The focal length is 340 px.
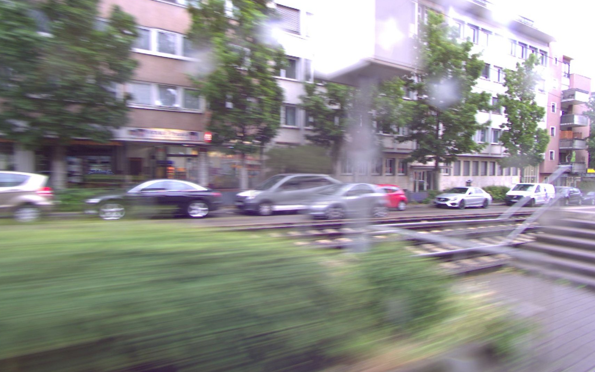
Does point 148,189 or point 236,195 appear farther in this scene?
point 236,195

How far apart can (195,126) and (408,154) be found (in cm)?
1460

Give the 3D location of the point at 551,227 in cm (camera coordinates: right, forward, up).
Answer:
(494, 665, -77)

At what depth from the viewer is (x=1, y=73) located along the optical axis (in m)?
12.5

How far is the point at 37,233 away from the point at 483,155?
1492 inches

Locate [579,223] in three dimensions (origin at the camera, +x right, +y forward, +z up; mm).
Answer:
(5100, 6167, -644)

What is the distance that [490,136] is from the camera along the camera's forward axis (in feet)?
117

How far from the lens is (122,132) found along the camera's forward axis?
1790 centimetres

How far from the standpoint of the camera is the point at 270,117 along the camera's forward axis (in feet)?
54.9

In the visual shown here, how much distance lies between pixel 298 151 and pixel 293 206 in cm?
899

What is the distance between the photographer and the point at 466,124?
23631 mm

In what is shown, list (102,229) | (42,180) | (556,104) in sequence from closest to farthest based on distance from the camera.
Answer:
(102,229), (42,180), (556,104)

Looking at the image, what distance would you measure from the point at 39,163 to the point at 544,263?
77.1 ft

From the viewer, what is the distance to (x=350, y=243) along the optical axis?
25.1 feet

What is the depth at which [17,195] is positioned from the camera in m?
10.4

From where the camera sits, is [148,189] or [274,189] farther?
[274,189]

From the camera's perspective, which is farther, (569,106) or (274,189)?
(569,106)

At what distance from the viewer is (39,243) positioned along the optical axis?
23.5 ft

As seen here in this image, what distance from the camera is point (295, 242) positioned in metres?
7.72

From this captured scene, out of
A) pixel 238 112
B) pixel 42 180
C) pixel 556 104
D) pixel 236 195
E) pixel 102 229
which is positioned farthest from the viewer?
pixel 556 104

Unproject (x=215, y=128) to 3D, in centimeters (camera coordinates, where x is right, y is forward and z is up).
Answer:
(-398, 1648, 266)

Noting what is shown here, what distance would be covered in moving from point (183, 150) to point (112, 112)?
1078 cm

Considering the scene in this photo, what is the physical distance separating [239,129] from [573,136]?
151 ft
